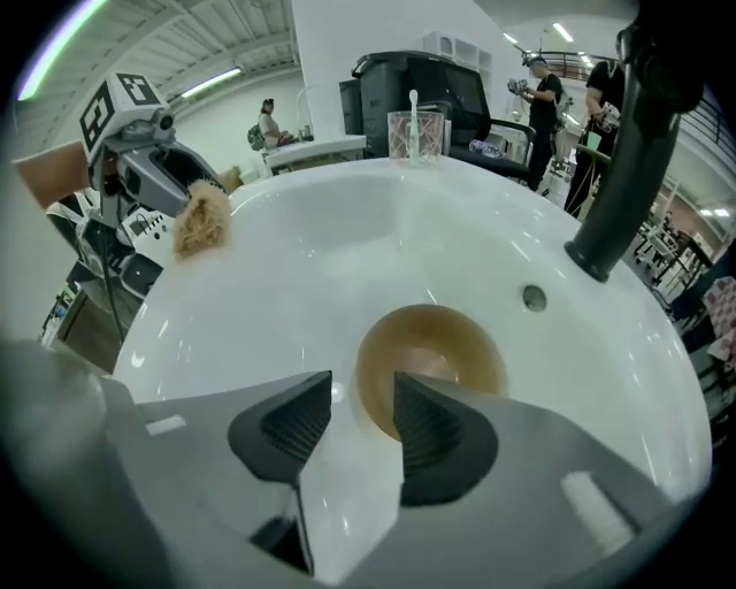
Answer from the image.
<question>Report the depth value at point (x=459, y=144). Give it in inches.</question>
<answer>That's 30.5 in.</answer>
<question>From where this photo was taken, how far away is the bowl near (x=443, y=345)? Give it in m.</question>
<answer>The depth is 0.127 m.</answer>
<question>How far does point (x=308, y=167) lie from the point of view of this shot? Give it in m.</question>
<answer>0.748 m.</answer>
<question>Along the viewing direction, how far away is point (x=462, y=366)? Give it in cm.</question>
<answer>It's roughly 12.1 cm from the lens.</answer>
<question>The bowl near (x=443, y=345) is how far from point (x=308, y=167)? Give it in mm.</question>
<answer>~962 mm</answer>
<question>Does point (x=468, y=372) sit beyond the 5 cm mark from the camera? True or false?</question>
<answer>True</answer>
